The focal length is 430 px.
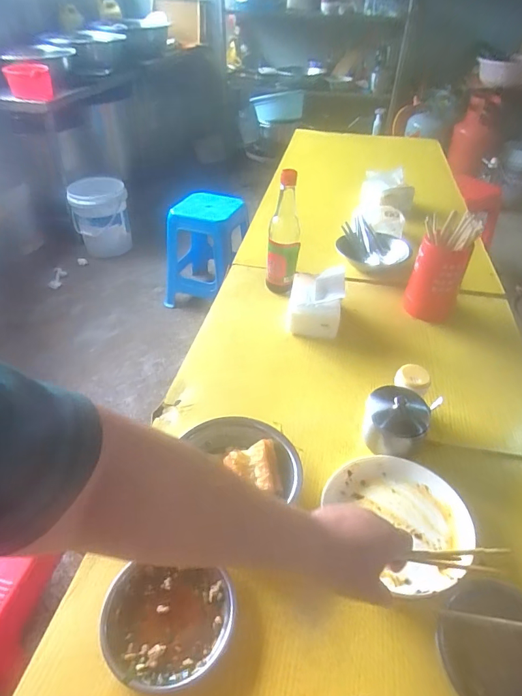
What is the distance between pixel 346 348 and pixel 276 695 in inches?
20.33

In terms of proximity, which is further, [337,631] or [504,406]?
[504,406]

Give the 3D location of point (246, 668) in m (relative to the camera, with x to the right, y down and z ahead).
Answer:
(-0.014, 0.313, 0.416)

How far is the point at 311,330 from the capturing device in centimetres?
78.7

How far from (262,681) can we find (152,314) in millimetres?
1793

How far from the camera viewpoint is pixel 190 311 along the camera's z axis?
2047 millimetres

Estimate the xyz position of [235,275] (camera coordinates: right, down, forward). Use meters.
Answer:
(-0.057, -0.160, 0.939)

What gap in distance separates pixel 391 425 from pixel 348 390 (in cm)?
14.0

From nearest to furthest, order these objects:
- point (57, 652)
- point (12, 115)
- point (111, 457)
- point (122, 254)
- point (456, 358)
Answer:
point (111, 457)
point (57, 652)
point (456, 358)
point (12, 115)
point (122, 254)

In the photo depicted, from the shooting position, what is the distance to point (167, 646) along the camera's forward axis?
1.386ft

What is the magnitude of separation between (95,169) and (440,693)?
266.3 centimetres

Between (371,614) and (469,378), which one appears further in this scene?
(469,378)

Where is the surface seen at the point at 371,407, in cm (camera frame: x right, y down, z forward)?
(15.4, 8.2, 59.6)

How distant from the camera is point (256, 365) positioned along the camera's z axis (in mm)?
752

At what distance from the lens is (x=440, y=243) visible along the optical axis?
0.778m

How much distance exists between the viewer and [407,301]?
2.740ft

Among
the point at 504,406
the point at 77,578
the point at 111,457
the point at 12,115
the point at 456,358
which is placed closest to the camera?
the point at 111,457

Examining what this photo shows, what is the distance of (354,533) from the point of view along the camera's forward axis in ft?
1.237

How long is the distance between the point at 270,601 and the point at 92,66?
282.3 centimetres

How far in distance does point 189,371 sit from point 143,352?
3.968 feet

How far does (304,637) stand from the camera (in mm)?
434

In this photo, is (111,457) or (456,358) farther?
(456,358)

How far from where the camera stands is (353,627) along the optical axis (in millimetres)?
440
